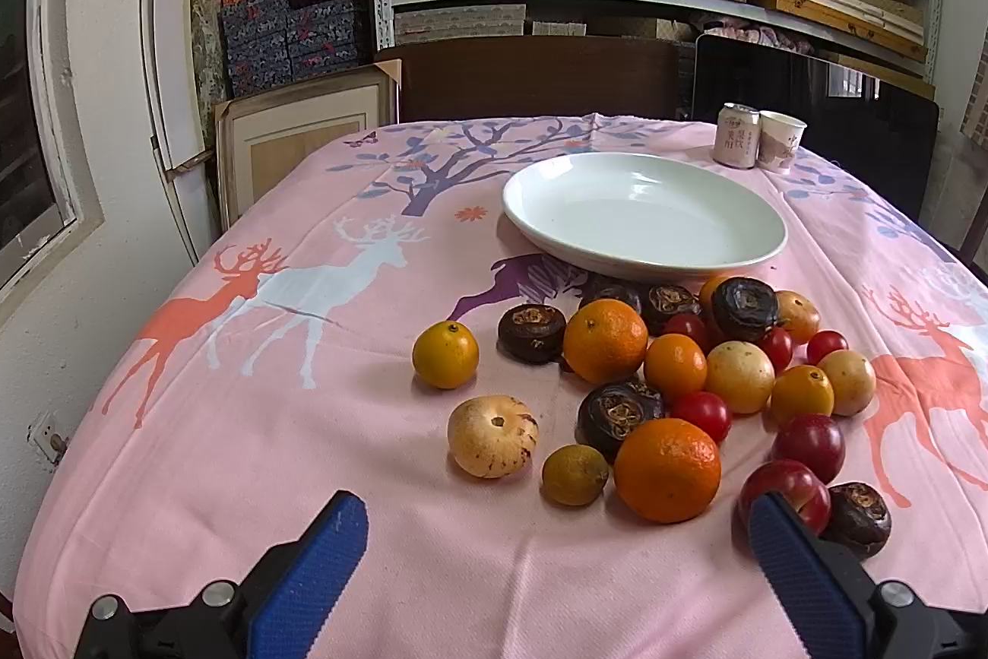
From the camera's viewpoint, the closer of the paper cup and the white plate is the white plate.
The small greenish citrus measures 2.8 cm across.
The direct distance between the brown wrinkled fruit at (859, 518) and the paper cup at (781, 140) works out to 59.1 cm.
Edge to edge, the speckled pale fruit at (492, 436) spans 4.1 cm.
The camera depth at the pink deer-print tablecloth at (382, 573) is 17.0 cm.
